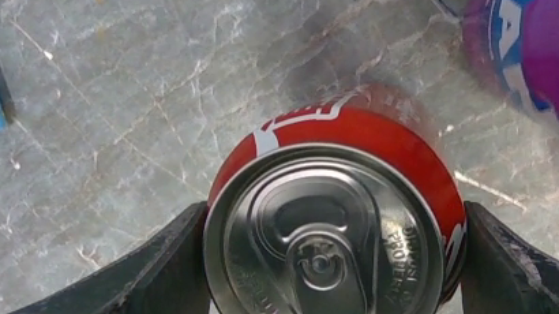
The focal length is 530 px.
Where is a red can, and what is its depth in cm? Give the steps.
Position in the image: (336, 224)
Edges: (210, 283), (457, 192)
Apparent size = √((457 - 210)² + (283 - 192)²) = 263 px
Real size ≈ 6.0 cm
Distance = focal length × real size / apparent size = 530 × 6.0 / 263 = 12.1 cm
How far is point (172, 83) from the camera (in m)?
0.227
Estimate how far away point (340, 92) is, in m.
0.224
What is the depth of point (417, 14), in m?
0.215
